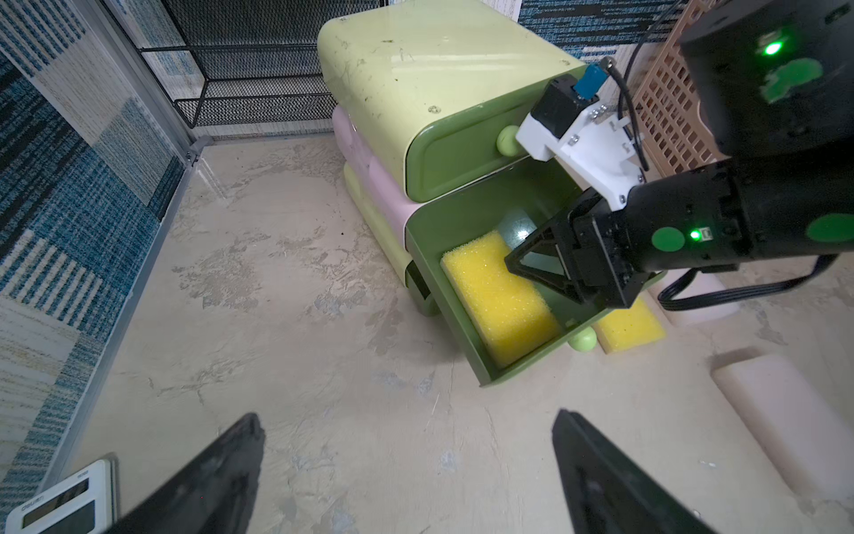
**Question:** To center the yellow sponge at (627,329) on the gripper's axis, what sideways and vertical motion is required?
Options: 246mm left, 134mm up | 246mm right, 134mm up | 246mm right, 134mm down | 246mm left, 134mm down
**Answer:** 246mm right, 134mm down

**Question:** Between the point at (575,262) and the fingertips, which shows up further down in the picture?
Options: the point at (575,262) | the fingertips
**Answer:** the fingertips

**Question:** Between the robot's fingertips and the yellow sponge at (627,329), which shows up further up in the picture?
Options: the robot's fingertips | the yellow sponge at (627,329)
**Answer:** the yellow sponge at (627,329)

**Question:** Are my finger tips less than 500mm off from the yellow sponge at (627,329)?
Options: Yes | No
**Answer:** Yes

